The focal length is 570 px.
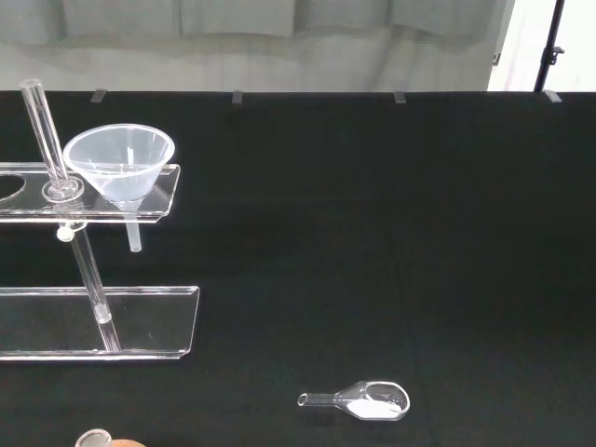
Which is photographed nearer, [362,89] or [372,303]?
[372,303]

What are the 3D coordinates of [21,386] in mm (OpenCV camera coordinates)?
(-276, 160, 569)

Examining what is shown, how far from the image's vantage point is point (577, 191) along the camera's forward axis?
834 millimetres

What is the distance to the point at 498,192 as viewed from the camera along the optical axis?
83.1cm

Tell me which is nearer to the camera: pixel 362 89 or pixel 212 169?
pixel 212 169

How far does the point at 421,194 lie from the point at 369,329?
269 mm

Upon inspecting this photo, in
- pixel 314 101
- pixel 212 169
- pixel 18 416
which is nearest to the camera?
pixel 18 416

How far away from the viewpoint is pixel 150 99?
1018 mm

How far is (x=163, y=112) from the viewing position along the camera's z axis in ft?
3.233

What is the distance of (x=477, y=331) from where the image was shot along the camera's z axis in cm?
63.2

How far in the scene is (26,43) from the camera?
120.5 centimetres

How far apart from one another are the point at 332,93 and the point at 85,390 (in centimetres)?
68.7

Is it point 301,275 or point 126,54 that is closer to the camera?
point 301,275

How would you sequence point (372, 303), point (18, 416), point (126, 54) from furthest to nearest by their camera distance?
point (126, 54), point (372, 303), point (18, 416)

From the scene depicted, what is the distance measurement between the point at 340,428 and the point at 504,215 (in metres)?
0.405

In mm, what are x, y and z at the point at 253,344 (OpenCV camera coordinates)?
(-50, 129, 613)

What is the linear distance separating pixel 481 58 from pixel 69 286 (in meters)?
1.167

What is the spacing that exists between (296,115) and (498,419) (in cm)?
60.9

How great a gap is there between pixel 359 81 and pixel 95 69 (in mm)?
638

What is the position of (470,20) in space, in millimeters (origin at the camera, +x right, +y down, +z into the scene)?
(390, -467, 1315)

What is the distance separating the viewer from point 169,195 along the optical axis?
1.729 feet

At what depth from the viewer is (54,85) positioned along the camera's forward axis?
1.362 metres

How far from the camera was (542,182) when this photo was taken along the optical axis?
84.9 centimetres
